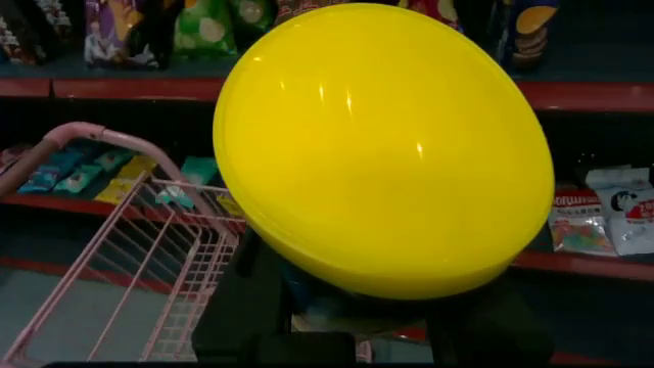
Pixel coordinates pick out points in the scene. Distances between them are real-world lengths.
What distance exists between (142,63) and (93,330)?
3.763ft

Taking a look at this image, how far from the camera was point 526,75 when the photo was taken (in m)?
0.506

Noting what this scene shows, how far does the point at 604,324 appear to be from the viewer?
103.1 cm

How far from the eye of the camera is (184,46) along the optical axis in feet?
2.365

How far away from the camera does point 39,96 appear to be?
791 millimetres

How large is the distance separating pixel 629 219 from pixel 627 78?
0.440 metres

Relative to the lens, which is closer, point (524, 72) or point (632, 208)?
point (524, 72)

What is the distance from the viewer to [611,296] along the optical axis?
3.540ft

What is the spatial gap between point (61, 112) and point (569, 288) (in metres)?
1.893

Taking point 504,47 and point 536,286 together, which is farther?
point 536,286

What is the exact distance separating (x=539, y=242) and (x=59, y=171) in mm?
1516

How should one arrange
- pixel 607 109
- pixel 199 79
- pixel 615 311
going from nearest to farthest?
pixel 607 109, pixel 199 79, pixel 615 311

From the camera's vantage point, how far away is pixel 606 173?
81.5 cm

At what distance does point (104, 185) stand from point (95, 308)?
58.6cm

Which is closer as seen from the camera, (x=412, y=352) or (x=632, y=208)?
(x=632, y=208)

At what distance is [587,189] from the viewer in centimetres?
81.7

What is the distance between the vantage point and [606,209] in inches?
30.35

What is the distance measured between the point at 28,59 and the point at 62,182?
477mm

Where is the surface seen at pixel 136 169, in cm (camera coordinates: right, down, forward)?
(-63.9, -5.9, 116.2)

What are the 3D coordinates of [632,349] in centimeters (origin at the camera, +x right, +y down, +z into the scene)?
(92.7, 48.6, 98.7)

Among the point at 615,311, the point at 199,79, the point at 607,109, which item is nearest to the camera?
the point at 607,109

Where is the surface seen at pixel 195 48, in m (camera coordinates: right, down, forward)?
(-0.267, -0.292, 0.714)

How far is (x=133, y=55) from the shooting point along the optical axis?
0.701 meters
